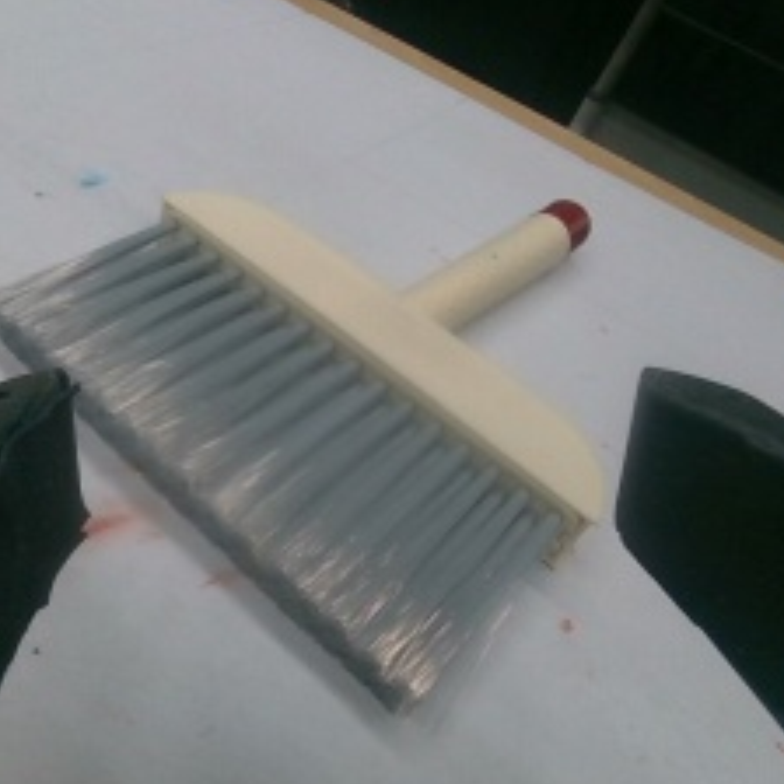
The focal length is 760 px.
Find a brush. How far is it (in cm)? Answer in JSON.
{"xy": [320, 428], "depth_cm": 19.9}
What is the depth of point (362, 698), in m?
0.163
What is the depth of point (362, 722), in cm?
16.0
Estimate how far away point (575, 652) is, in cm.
18.8
